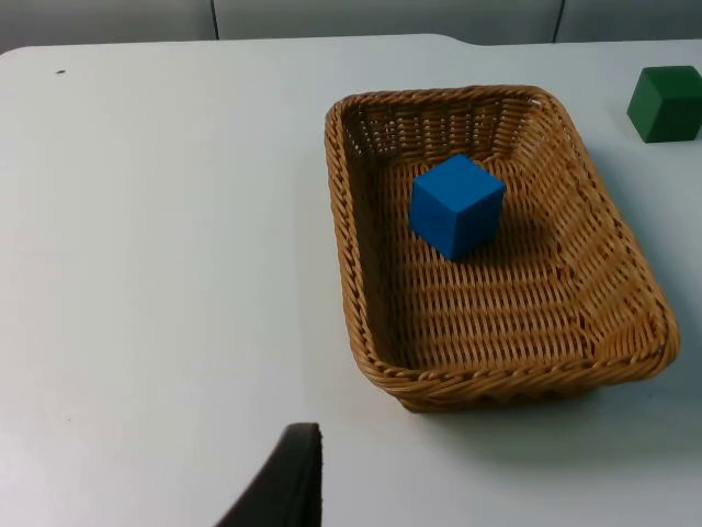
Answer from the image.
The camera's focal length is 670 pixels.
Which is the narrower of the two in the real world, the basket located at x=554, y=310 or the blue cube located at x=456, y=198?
the blue cube
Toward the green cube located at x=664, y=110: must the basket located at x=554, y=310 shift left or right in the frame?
right
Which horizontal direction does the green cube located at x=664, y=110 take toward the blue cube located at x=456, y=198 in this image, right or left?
left
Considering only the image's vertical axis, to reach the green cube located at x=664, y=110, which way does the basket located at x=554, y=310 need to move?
up
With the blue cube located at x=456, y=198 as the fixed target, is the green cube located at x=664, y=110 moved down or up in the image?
down
